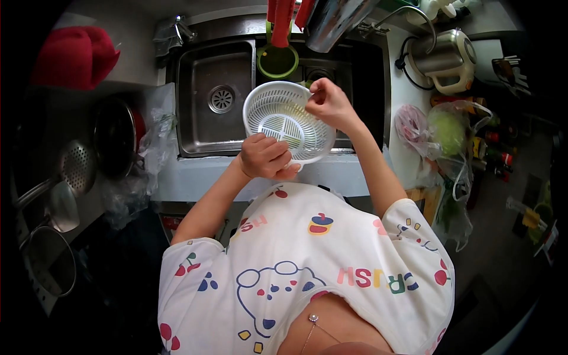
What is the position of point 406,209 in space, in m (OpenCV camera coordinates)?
(0.229, 0.064, 0.297)

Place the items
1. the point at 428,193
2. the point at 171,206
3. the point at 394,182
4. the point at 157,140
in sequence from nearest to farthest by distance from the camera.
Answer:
1. the point at 394,182
2. the point at 157,140
3. the point at 428,193
4. the point at 171,206

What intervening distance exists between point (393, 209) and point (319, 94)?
11.37 inches

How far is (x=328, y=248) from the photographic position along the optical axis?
0.834 feet

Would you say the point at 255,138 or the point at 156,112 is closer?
the point at 255,138

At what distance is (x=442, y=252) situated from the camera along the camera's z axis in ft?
0.612

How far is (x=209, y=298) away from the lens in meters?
0.177

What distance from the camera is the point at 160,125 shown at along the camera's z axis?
0.392 meters

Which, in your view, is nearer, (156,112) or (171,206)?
(156,112)

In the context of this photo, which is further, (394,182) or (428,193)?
(428,193)

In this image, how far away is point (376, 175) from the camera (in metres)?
0.344

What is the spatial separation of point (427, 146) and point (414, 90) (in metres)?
0.248

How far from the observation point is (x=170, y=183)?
49.3cm

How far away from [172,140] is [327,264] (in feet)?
1.659

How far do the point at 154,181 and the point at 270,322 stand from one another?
468 millimetres

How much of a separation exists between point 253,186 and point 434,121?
0.584 m

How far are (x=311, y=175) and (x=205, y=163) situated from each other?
30.5cm

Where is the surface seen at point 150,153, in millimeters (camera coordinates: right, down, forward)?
(-385, -64, 400)

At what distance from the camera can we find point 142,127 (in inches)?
16.35

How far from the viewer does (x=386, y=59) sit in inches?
16.58

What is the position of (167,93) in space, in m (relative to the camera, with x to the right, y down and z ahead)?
(-0.365, -0.252, 0.417)

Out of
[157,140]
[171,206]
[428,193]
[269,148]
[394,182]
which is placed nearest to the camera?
[269,148]

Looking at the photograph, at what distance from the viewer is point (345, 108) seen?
311mm
